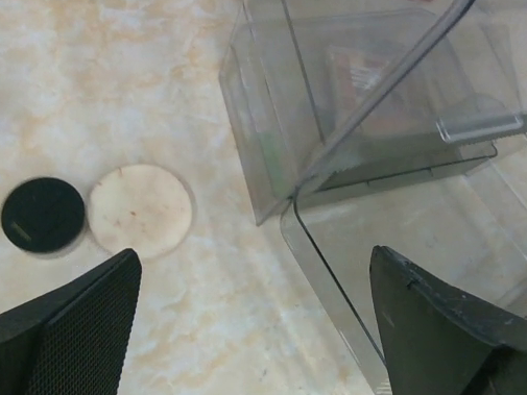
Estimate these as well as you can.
<question>Looking through the wrist camera, on which side of the gripper would you not find the beige disc: right or left? Format: JSON</question>
<answer>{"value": "right"}</answer>
<question>To tow the beige disc toward the nearer side edge of the picture, do you pull it left? Format: JSON</question>
<answer>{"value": "yes"}</answer>
